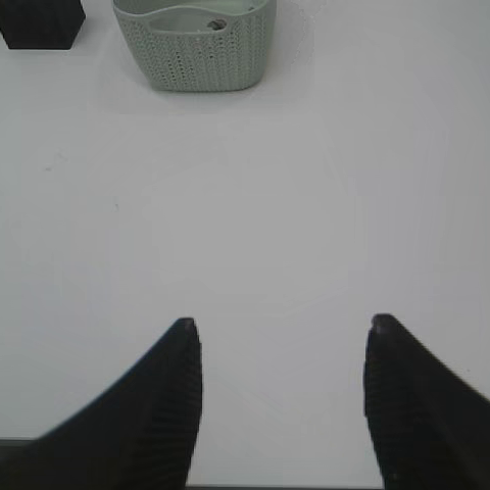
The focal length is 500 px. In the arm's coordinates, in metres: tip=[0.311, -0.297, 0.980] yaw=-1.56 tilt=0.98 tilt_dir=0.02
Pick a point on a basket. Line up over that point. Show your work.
Basket: at (196, 52)
Spot straight below the gripper: (279, 455)
Offset right in the image ~ -0.074 m
Offset up in the image ~ 0.347 m
Image right, in the arm's axes = (cos(yaw), sin(yaw)) = (cos(-1.56), sin(-1.56)) = (0.011, -1.000)
Image up, in the arm's axes = (-sin(yaw), cos(yaw)) = (1.000, 0.011)
Move = offset right * image right + offset up * image up = -0.074 * (0.011, -1.000) + 0.347 * (1.000, 0.011) = (0.346, 0.078) m
Target = tip + move = (0.311, -0.297) + (0.346, 0.078) = (0.657, -0.219) m
Distance to move = sqrt(0.346**2 + 0.078**2) = 0.355 m
Lined up before moving (within 0.02 m)? 0.355 >= 0.02, so no
